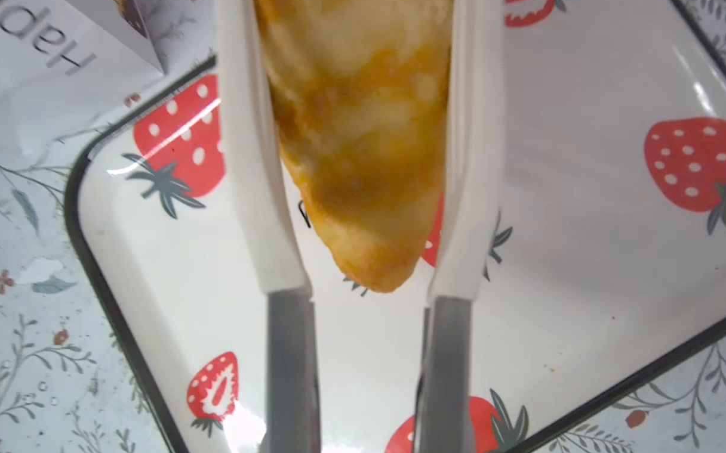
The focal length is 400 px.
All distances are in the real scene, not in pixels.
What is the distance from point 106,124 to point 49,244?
81 mm

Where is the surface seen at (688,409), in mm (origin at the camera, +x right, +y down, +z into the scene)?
(174, 92, 208)

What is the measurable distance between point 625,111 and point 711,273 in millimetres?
93

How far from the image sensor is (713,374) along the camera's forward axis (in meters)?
0.209

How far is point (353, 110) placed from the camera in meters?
0.098

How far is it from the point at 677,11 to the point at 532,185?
0.358 feet

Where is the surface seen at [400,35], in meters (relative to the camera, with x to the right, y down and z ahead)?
(0.009, -0.041, 0.095)

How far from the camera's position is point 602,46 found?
22.7cm

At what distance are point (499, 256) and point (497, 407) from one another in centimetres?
7.8

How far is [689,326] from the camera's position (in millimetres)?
206

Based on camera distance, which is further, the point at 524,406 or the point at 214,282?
the point at 214,282

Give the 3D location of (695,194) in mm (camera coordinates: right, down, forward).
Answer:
(180, -16, 215)

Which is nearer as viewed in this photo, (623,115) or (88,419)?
(623,115)

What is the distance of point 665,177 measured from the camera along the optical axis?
0.714ft

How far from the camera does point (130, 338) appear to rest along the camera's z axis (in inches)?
9.13

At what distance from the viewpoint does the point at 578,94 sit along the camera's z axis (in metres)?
0.226

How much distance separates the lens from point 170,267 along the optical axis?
0.244 meters

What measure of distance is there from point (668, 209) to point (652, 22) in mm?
95

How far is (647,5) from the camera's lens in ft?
0.719

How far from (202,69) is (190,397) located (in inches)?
7.16
